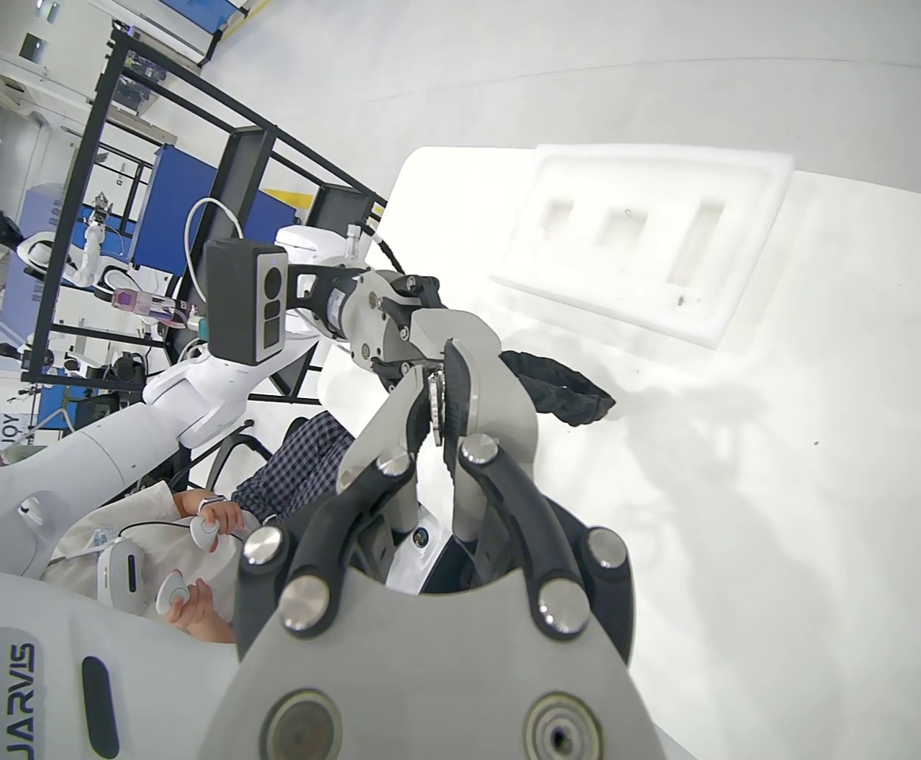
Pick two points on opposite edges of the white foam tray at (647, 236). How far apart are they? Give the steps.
Actual size ≈ 21.0 cm
Edges: (612, 317), (664, 145)
Apparent size = √((664 - 612)² + (317 - 145)²) = 180 px
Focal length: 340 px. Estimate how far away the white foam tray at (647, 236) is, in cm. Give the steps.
Distance from the camera = focal length · actual size / apparent size = 340 · 21.0 / 180 = 39.7 cm
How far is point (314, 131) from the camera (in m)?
2.373
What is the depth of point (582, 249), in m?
0.437
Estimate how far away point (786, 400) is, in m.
0.315
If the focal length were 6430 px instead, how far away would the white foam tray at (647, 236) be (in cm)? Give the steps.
Distance from the camera = focal length · actual size / apparent size = 6430 · 21.0 / 180 = 750.2 cm
